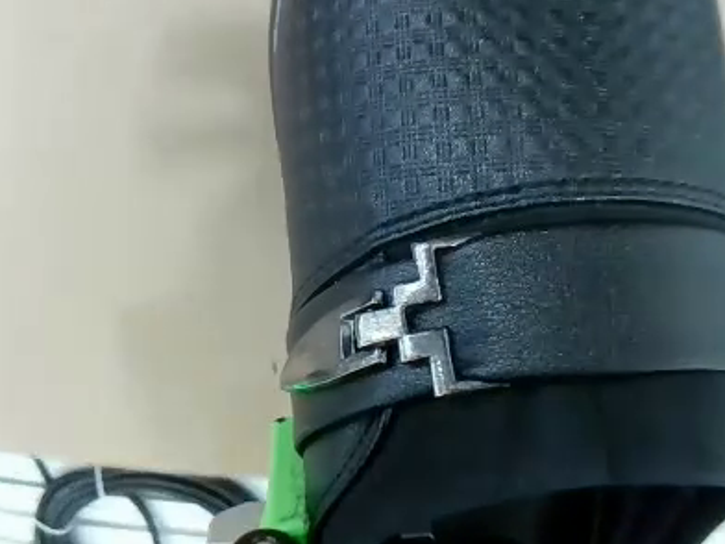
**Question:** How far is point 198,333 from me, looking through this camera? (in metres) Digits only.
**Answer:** 0.246

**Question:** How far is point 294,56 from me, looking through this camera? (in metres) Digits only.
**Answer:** 0.113

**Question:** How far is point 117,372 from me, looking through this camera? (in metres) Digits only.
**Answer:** 0.249

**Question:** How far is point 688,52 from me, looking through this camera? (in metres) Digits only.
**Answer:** 0.096

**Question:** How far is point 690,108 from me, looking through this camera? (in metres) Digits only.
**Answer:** 0.094

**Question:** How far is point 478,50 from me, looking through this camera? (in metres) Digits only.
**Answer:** 0.095

